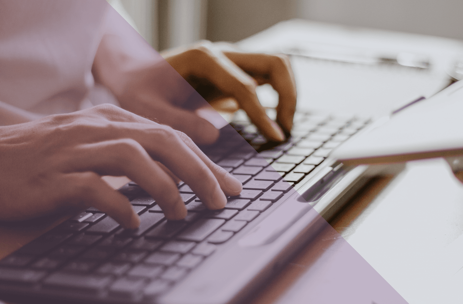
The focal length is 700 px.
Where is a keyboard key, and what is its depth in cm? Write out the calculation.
Location: (78, 281)
Edges: (44, 280), (108, 283)
Size in pixels = sqrt((108 - 44)^2 + (283 - 280)^2) = 64 px
Actual size: about 2.7 cm
Distance from the camera = focal length * actual size / size in pixels = 700 * 2.7 / 64 = 29.5 cm
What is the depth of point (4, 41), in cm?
44.2
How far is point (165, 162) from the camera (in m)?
0.354
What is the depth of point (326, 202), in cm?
36.1
